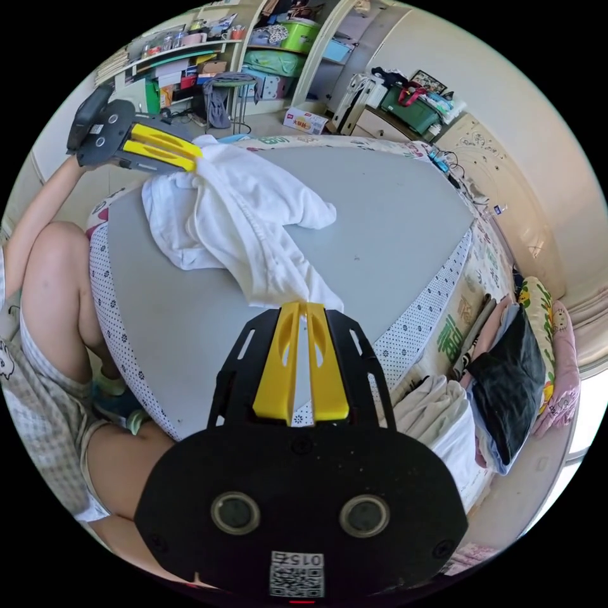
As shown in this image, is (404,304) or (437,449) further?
(404,304)

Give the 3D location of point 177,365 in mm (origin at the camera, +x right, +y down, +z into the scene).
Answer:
(-235, 101, 273)

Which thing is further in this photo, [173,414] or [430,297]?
[430,297]

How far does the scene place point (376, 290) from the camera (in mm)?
435

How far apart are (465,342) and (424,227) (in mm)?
484

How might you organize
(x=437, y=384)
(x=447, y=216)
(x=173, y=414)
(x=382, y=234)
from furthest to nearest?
(x=447, y=216) > (x=382, y=234) > (x=437, y=384) > (x=173, y=414)

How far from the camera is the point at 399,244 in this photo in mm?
514

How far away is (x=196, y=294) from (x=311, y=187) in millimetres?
433

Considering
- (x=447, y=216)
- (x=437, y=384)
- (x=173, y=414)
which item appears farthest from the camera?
(x=447, y=216)

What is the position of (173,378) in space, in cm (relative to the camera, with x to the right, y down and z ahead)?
(-24.3, 12.5, 26.6)

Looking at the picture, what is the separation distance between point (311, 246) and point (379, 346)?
0.28 m

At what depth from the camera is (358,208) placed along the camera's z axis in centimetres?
50.2

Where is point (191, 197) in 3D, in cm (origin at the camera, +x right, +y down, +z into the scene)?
(-28.4, -28.0, 34.4)

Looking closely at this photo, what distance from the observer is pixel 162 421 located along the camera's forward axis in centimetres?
23.7

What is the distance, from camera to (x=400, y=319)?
1.438 ft

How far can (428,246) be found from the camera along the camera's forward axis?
57.8cm

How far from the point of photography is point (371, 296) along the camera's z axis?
0.43m

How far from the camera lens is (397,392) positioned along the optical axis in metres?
0.39

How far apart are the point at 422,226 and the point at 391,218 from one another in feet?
0.64

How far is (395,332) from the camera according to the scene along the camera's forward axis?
424 mm

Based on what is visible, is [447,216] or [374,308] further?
[447,216]

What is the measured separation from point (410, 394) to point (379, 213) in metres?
0.56

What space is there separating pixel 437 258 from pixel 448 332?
294mm
